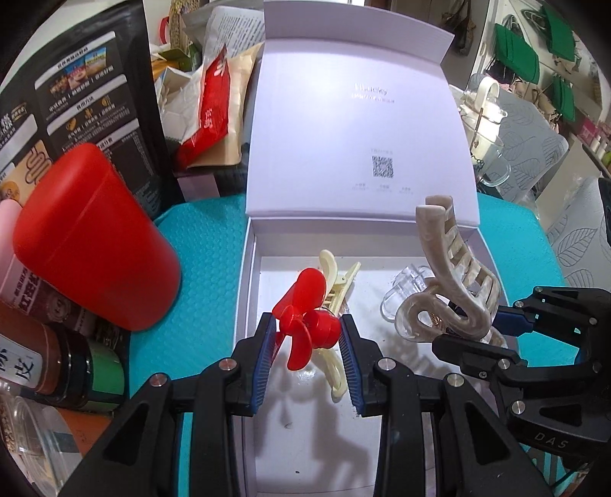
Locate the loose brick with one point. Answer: I don't see a loose brick.
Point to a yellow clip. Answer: x=338, y=282
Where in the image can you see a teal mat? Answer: x=205, y=276
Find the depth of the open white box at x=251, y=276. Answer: Approximately 17.5 centimetres.
